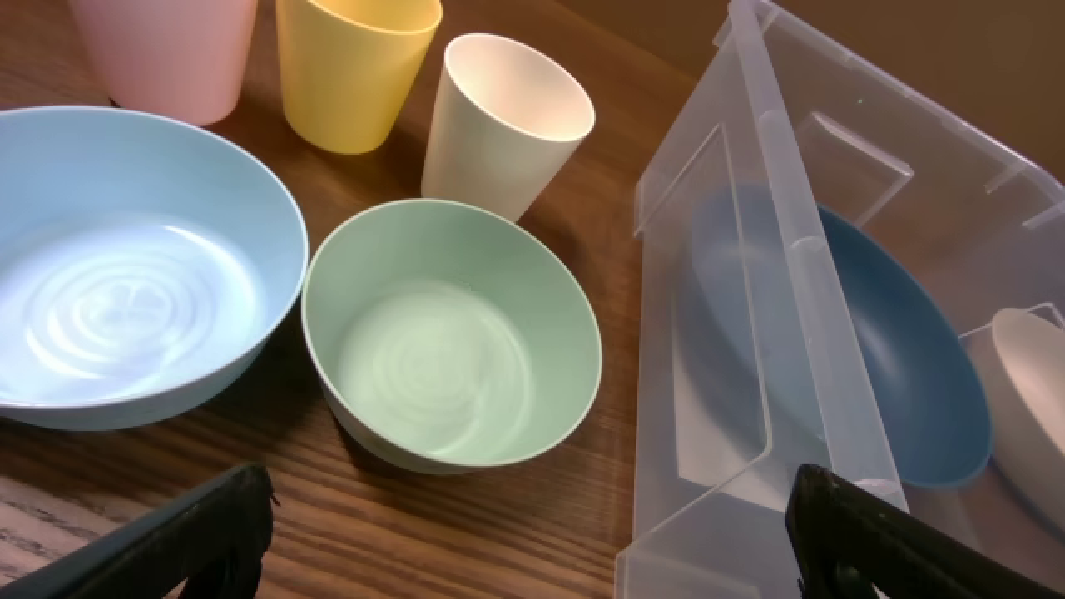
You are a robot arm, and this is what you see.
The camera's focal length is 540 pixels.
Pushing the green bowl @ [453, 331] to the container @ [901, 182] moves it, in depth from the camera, farther
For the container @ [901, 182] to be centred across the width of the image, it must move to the left.
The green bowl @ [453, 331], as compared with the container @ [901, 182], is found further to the left in the image.
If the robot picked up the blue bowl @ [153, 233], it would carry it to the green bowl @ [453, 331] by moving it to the right in the frame.
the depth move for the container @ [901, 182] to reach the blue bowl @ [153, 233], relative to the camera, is closer
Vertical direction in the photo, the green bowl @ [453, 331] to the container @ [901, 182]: up.
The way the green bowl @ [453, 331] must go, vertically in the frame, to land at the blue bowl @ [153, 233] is up.
